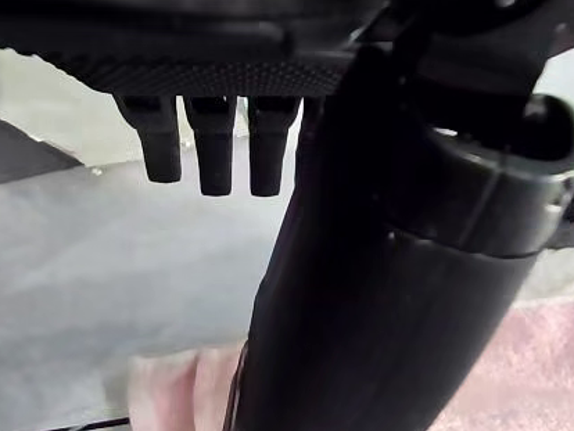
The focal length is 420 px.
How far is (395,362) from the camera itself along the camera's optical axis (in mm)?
51

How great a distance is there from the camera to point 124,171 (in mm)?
356

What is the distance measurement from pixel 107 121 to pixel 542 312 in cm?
29.7

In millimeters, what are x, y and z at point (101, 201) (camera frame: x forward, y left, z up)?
(354, 157, 11)

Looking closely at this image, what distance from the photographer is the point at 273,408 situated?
62 millimetres

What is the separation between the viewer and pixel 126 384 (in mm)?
332

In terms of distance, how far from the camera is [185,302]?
0.334 metres

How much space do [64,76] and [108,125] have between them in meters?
0.065

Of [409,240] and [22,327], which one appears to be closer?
[409,240]

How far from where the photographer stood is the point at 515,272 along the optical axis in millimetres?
47

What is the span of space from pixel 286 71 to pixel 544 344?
270mm

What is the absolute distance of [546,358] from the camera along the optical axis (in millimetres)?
257

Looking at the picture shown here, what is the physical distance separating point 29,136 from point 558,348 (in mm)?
356

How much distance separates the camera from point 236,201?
0.342 meters

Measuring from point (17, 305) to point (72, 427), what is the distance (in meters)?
0.110

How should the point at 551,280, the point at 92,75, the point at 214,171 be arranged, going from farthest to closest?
the point at 551,280, the point at 214,171, the point at 92,75

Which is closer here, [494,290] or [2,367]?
[494,290]

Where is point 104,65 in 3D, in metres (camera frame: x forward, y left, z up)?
(0.067, 0.029, 0.024)

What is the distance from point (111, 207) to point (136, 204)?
0.022 meters

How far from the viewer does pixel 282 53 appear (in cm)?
5.6

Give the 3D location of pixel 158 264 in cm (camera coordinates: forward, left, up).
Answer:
(34.1, 10.5, -4.0)

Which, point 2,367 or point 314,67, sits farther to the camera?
point 2,367

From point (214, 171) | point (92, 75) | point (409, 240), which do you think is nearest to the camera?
point (409, 240)
